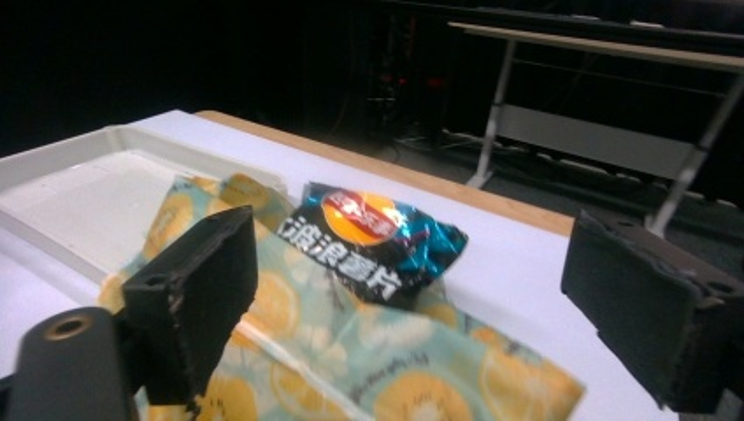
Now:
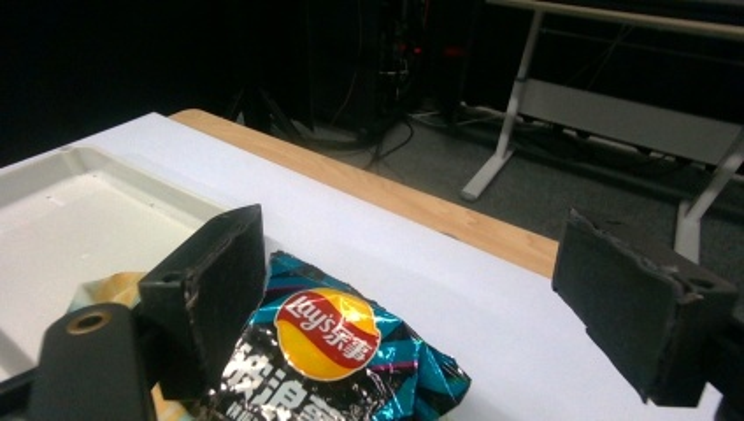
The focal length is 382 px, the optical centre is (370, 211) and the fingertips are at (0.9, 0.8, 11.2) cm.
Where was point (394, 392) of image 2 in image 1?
[411, 254]
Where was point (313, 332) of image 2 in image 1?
[350, 214]
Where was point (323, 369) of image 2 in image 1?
[359, 237]
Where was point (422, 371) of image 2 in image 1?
[431, 241]
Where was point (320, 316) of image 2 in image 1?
[353, 205]
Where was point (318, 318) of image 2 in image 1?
[352, 206]
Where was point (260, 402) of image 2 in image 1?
[315, 254]
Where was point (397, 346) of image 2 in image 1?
[412, 224]
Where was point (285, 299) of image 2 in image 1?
[326, 193]
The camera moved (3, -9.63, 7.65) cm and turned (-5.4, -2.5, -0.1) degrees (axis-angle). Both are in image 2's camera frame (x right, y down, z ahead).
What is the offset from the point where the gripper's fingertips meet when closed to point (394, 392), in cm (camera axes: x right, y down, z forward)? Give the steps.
In image 1: (411, 254)
Lens distortion: small
With the camera's turn undone = (411, 254) rotated by (5.4, 2.5, 0.1) degrees = (428, 218)
Shift in y = 218 - 392 = -174 px
Pixels from centre = 218 - 211 = 7 px
Depth = (focal length * move down - pixels from centre * move ahead) / shift = (382 * (-9.63) - 7 * 7.65) / (-174) = (-3678.66 - 53.55) / (-174) = -3732.21 / (-174) = 21.4 cm
Right of the camera = (x - centre x) * depth / focal length = (394 - 370) * 21.4 / 382 = 1.3 cm
Down from the camera = (y - centre y) * depth / focal length = (392 - 211) * 21.4 / 382 = 10.1 cm
From the fingertips = (right, down, depth) - fingertips = (1.3, 10.1, 21.4) - (0.9, 0.8, 11.2) = (0.4, 9.3, 10.2) cm
Would the fingertips close on that exact spot? no
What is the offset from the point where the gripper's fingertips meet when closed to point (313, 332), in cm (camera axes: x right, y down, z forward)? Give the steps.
In image 1: (350, 214)
Lens distortion: small
With the camera's turn undone = (350, 214) rotated by (5.4, 2.5, 0.1) degrees = (367, 178)
Shift in y = 178 - 332 = -154 px
Pixels from centre = 178 - 211 = -33 px
Depth = (focal length * move down - pixels from centre * move ahead) / shift = (382 * (-9.63) - (-33) * 7.65) / (-154) = (-3678.66 - (-252.45)) / (-154) = -3426.21 / (-154) = 22.2 cm
Right of the camera = (x - centre x) * depth / focal length = (313 - 370) * 22.2 / 382 = -3.3 cm
Down from the camera = (y - centre y) * depth / focal length = (332 - 211) * 22.2 / 382 = 7.0 cm
From the fingertips = (right, down, depth) - fingertips = (-3.3, 7.0, 22.2) - (0.9, 0.8, 11.2) = (-4.2, 6.2, 11.0) cm
Would the fingertips close on that exact spot? no
